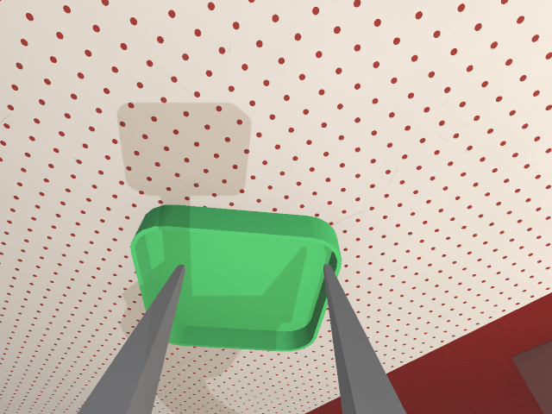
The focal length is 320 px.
The distance between the camera and the spot at pixel [185, 237] comes out to 190 millimetres.
Between the spot at pixel [447, 212] and the tray located at [238, 274], the one that lies farther from the camera is the tray located at [238, 274].
Measured from the camera, the spot at pixel [192, 165] sits behind the spot at pixel [462, 89] by 24 millimetres.
Seen from the camera, the spot at pixel [548, 364] lies at a depth of 1391 millimetres.
